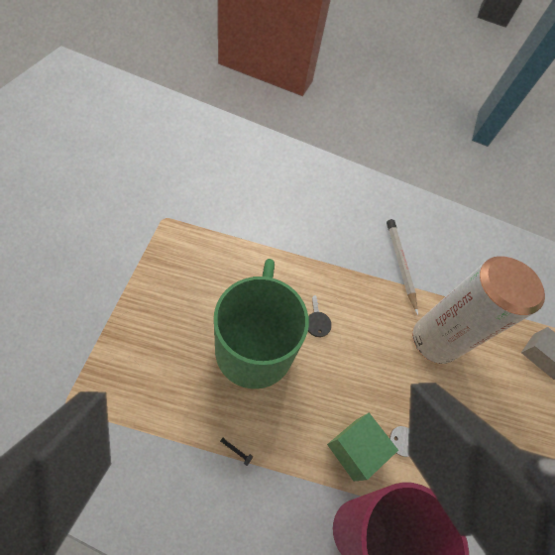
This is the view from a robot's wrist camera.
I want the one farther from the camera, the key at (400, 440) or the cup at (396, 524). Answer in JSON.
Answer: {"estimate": "key"}
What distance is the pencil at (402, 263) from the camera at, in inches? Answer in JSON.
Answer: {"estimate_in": 17.8}
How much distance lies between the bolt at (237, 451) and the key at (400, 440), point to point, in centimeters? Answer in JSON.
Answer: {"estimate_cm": 15.2}
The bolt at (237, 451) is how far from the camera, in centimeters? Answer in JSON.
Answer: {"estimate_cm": 33.3}
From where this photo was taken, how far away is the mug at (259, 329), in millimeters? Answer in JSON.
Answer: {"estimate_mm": 394}
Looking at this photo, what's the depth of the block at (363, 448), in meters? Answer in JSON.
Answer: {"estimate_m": 0.319}
